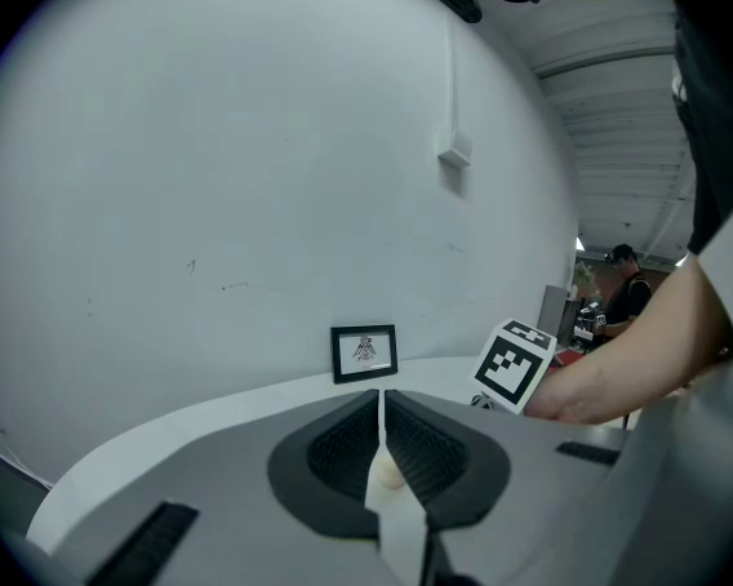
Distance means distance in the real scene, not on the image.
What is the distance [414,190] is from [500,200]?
0.394m

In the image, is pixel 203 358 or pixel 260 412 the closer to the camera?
pixel 260 412

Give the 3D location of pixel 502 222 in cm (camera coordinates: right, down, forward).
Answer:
(48.5, -25.6, 58.8)

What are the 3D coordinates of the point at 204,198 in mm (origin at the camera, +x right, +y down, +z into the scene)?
(-267, -157, 252)

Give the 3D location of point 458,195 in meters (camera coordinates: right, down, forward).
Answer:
(0.252, -0.272, 0.474)

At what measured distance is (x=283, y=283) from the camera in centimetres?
33.8

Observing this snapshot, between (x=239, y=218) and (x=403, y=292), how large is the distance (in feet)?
1.201

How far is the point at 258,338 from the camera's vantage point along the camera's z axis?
0.334m

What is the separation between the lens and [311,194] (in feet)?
1.072

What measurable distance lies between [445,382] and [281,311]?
1.273 ft

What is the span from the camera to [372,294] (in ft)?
1.379

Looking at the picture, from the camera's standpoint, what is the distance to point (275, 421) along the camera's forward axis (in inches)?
2.74

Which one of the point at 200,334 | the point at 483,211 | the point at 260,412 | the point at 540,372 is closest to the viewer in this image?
the point at 540,372

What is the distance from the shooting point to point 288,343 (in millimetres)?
360

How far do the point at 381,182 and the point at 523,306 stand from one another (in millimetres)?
899

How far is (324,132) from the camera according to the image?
307mm

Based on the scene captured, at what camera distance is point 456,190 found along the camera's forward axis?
1.531ft

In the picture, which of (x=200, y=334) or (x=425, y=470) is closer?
(x=425, y=470)

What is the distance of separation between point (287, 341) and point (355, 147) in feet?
1.330

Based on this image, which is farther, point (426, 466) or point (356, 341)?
point (356, 341)

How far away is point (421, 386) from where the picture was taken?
389 mm

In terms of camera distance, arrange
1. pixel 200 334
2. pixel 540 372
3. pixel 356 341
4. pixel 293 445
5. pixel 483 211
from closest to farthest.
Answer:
pixel 293 445
pixel 540 372
pixel 200 334
pixel 356 341
pixel 483 211

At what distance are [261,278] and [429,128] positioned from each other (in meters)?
0.522
